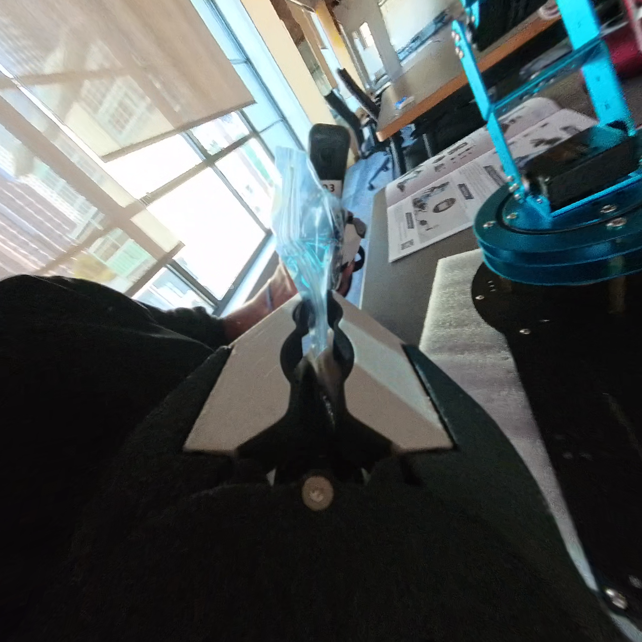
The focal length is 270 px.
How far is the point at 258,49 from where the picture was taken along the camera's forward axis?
3.686m

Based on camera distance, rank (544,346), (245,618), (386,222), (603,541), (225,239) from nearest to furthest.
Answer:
1. (245,618)
2. (603,541)
3. (544,346)
4. (386,222)
5. (225,239)

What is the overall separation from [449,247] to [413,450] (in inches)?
13.48

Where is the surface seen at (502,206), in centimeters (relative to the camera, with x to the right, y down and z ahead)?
(13.8, -8.7, 20.5)

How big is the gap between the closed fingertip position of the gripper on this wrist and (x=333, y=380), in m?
0.175

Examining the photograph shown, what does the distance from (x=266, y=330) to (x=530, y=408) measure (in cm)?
17.9

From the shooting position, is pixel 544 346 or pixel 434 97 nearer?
pixel 544 346

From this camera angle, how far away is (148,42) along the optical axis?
2060 mm

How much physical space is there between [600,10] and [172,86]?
2.625 meters

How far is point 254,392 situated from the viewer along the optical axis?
0.255 ft

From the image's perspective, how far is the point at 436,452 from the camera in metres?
0.062

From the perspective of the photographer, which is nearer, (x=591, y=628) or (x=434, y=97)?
(x=591, y=628)

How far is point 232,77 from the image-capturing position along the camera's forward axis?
114.28 inches

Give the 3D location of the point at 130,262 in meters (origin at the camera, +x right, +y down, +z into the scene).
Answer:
(-1.207, -0.371, 1.704)

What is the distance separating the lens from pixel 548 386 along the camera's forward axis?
17.1 cm

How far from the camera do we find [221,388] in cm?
7.9

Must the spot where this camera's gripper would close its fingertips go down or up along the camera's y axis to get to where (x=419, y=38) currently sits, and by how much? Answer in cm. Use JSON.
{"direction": "up", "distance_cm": 491.6}

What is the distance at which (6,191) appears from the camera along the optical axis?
1328 mm

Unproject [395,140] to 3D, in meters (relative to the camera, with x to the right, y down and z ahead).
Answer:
(0.364, -0.885, 1.319)

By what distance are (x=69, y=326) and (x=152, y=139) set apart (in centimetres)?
228.0

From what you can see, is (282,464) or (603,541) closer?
(603,541)

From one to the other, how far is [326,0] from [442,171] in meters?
7.147

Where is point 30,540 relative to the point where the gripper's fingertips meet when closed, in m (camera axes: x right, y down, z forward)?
(-0.219, 0.181, 0.052)

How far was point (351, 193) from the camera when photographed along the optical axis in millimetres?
3465

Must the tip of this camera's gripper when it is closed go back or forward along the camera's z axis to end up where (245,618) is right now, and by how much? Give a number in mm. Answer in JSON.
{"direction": "back", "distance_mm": 114}

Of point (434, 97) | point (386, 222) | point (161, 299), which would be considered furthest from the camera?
point (161, 299)

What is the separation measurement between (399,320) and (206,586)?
0.292 metres
